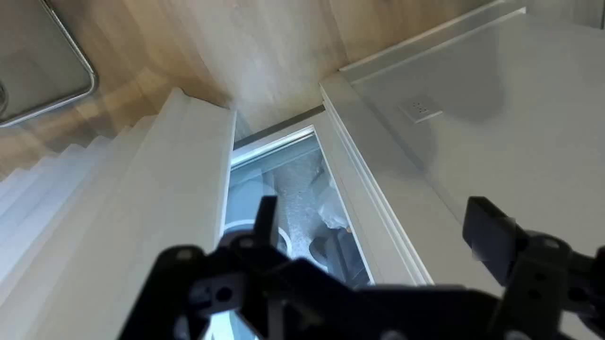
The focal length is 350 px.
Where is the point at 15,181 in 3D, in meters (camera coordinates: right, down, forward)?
(-0.845, 0.032, 1.013)

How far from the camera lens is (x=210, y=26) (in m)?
1.100

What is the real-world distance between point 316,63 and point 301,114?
191 millimetres

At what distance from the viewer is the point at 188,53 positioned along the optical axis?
113.1 cm

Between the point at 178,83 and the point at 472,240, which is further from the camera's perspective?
the point at 178,83

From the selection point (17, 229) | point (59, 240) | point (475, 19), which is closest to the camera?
point (59, 240)

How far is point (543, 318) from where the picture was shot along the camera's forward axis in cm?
7.5

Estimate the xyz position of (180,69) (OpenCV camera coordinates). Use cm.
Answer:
(-41.5, -33.8, 115.4)

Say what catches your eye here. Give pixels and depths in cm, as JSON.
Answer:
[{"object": "socket plate", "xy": [420, 109], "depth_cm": 85.3}]

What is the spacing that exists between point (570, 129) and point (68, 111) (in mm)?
1397

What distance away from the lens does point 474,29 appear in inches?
43.24

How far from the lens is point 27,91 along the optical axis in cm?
111.3

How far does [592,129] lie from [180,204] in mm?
766

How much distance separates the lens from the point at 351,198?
2.633 ft

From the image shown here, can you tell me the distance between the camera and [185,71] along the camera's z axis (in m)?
1.160

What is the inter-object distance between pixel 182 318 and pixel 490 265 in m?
0.117

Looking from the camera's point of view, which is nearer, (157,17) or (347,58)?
(157,17)

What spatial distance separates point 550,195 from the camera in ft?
1.746
